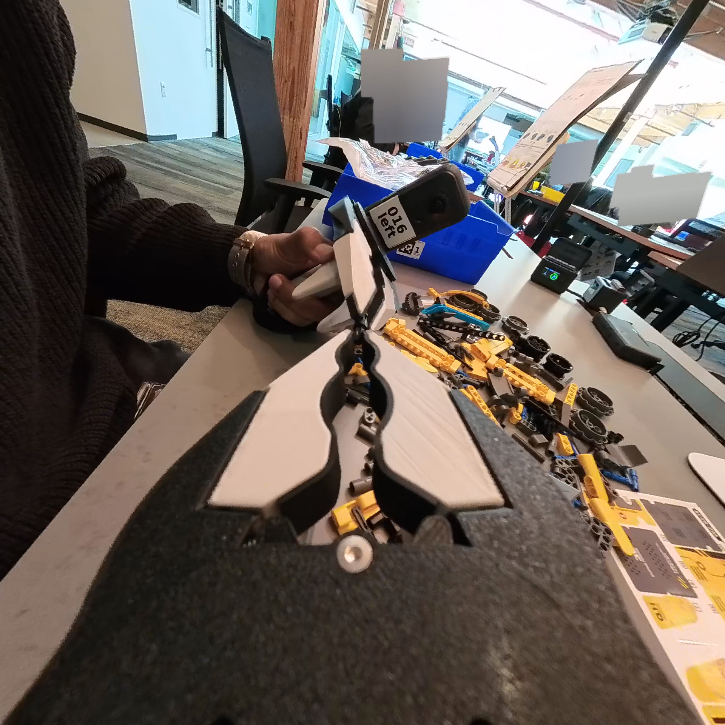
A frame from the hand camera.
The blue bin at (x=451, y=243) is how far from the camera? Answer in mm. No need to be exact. 486 mm
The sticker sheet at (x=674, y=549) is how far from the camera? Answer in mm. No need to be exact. 227 mm
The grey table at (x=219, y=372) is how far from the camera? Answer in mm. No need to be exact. 232 mm
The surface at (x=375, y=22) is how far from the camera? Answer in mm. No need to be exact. 4487 mm
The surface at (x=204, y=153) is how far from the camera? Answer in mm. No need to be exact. 3567 mm
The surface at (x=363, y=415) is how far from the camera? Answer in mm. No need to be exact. 234 mm
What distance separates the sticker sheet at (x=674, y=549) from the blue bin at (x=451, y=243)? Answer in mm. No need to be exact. 429 mm
